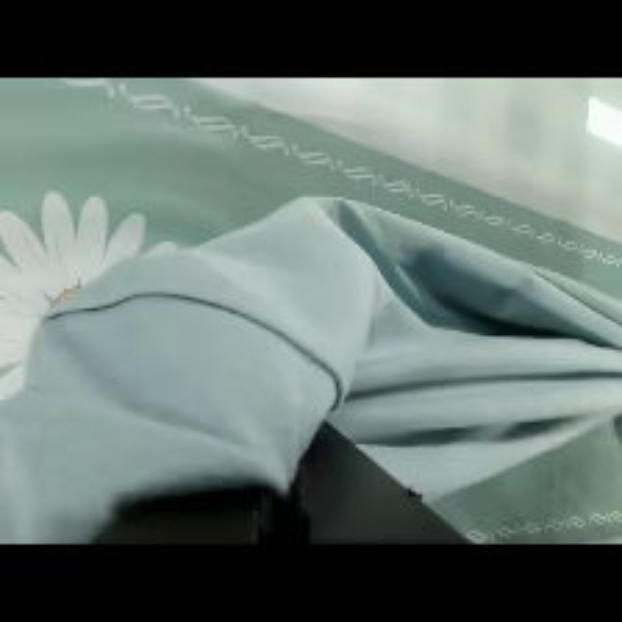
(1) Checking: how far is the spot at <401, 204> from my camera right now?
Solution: Approx. 42.8 centimeters.
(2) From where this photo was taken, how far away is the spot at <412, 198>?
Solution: Approx. 43.5 centimeters.
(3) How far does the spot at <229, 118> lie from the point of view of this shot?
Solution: Approx. 35.2 centimeters.
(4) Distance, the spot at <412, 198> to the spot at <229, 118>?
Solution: Approx. 14.2 centimeters.
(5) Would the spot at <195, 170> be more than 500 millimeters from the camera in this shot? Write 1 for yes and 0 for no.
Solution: 0
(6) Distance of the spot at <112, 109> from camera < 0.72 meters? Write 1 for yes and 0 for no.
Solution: 1
